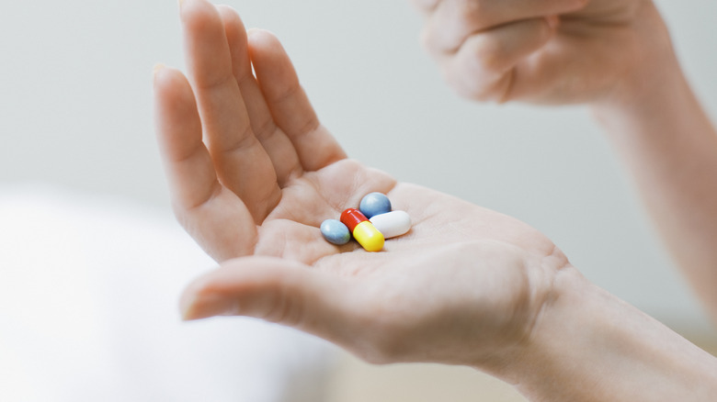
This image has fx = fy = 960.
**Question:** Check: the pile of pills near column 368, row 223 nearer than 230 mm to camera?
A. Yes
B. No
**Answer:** B

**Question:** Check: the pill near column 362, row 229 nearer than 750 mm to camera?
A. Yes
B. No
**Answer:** A

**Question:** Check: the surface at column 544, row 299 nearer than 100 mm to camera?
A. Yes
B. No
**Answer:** B

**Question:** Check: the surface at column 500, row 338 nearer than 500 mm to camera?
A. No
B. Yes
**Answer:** B

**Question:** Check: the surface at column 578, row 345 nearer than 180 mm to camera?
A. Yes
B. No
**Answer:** B

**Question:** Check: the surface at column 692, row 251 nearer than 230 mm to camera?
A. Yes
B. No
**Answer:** B

